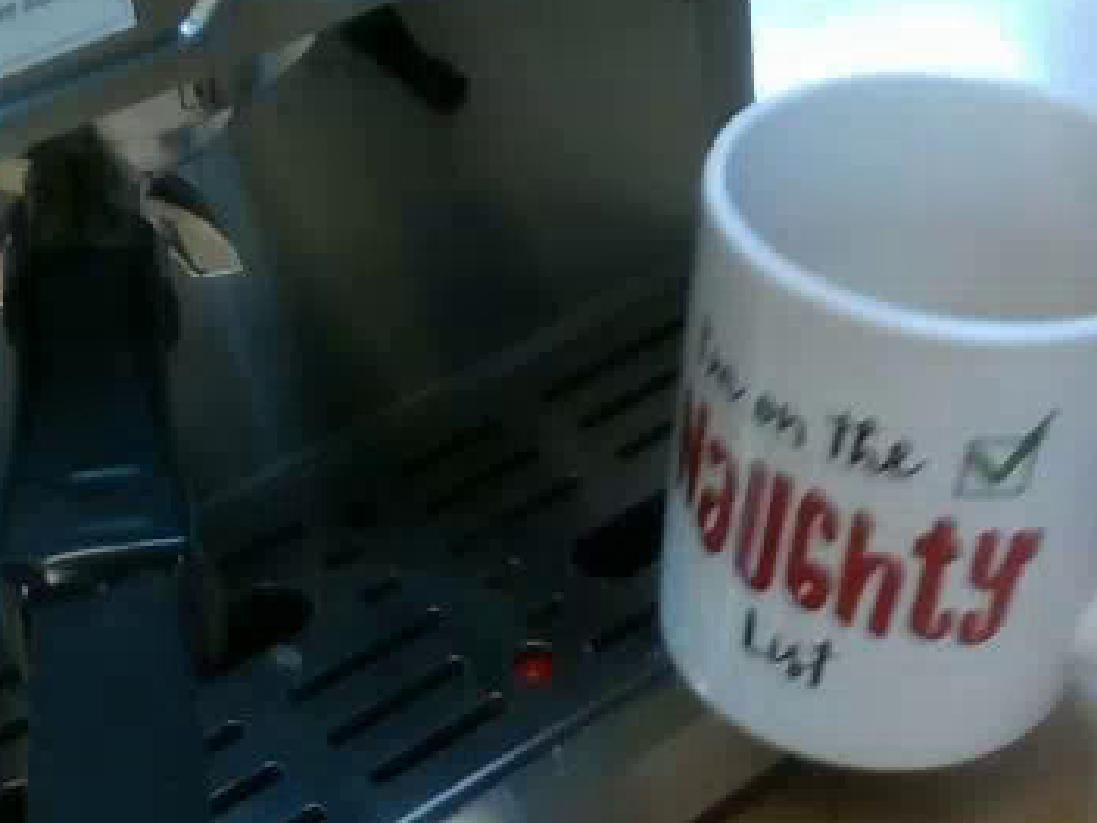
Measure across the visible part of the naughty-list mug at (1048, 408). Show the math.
True span ≈ 10.8 cm
Endpoints: (1021, 733), (1073, 108)
Span in pixels = √((1073 - 1021)² + (733 - 108)²) = 627 px
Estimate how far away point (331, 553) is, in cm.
44.4
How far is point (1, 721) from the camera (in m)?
0.407
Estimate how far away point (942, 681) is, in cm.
32.2
